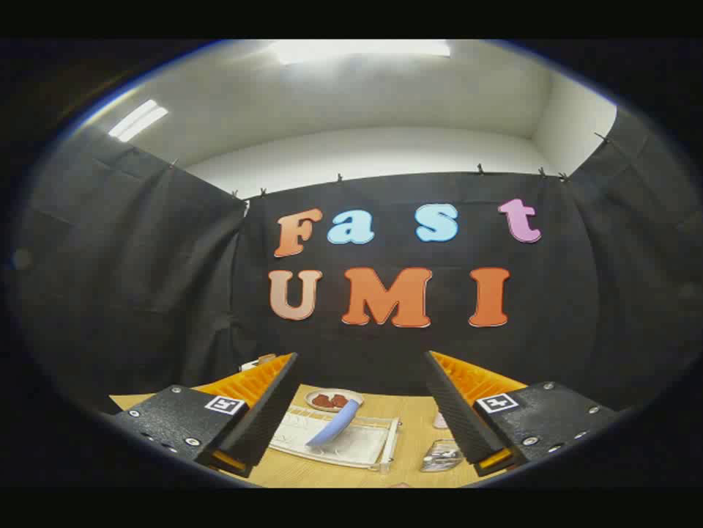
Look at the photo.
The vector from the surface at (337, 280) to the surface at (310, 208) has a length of 0.444 m.
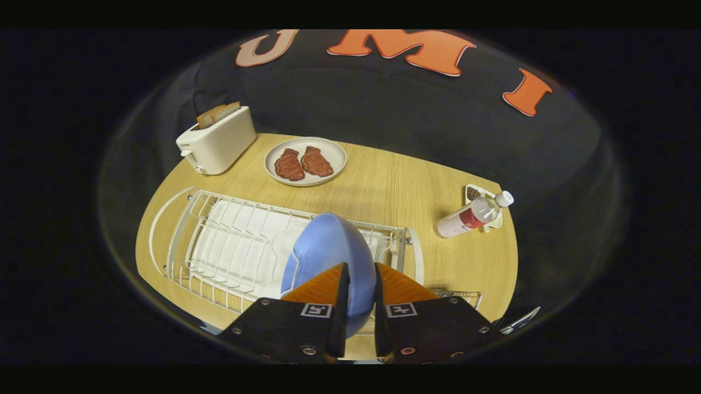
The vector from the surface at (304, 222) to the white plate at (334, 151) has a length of 0.222 m.
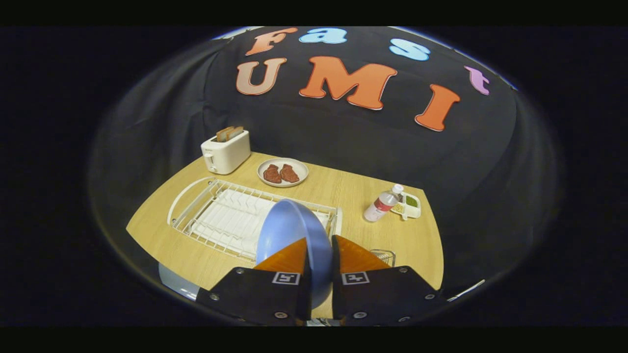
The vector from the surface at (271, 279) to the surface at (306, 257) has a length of 0.038 m.
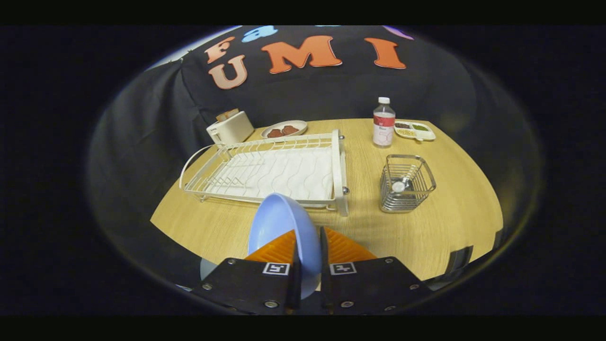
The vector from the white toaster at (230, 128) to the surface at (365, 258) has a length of 0.679 m.
